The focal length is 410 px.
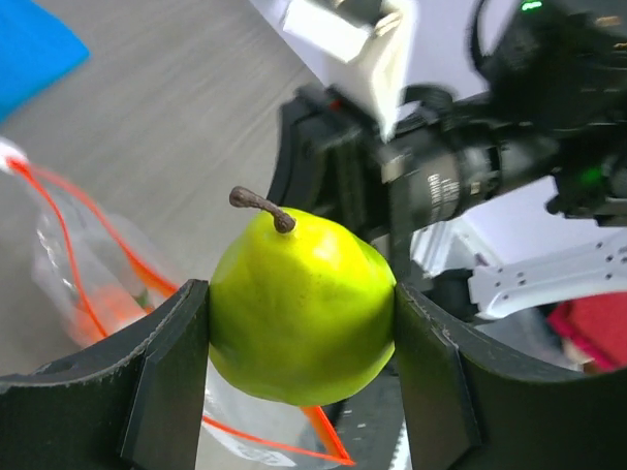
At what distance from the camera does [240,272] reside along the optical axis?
0.120 meters

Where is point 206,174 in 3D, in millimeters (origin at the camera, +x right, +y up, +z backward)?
(-136, 77, -513)

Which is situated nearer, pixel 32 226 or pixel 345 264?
pixel 345 264

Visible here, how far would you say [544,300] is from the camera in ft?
1.541

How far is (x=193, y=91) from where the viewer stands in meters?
0.542

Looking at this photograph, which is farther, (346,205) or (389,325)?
(346,205)

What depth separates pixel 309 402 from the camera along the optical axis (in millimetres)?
129

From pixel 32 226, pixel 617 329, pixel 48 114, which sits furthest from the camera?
pixel 617 329

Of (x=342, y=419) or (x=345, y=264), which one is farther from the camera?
(x=342, y=419)

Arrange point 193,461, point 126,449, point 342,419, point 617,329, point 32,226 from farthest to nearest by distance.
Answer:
point 617,329
point 342,419
point 32,226
point 193,461
point 126,449

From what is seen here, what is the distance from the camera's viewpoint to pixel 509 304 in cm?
49.1

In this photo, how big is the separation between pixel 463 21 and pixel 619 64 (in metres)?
0.539

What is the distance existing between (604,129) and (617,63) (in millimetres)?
63

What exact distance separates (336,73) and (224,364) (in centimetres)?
12.9

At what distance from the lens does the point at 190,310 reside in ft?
0.366

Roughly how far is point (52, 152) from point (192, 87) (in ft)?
0.671

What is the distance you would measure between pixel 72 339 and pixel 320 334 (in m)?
0.342

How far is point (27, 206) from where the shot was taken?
1.249 ft

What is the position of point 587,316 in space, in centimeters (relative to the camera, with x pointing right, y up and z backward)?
(59.5, -17.7, -87.1)

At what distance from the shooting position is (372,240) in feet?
0.617

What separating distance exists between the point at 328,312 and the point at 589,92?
0.440ft

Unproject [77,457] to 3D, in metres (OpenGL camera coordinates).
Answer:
(-0.036, -0.034, -0.060)

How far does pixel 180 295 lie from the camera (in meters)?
0.122
